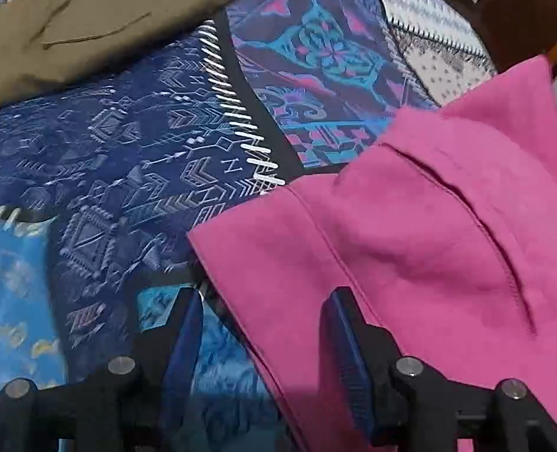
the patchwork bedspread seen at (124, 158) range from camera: 0.169 m
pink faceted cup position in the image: Not visible
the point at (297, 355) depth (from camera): 0.118 m
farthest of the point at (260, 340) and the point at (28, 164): The point at (28, 164)
